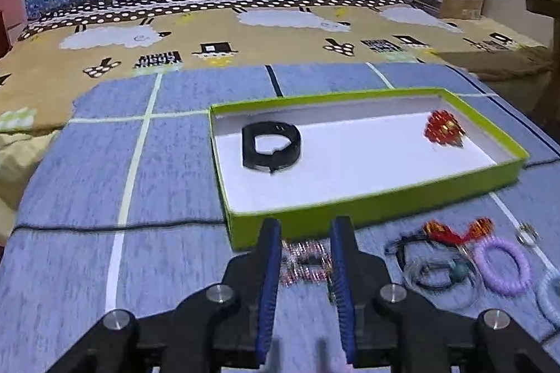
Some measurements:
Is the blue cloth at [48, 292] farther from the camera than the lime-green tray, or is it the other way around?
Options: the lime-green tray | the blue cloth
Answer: the lime-green tray
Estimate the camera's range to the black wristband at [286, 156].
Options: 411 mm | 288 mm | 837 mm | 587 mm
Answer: 288 mm
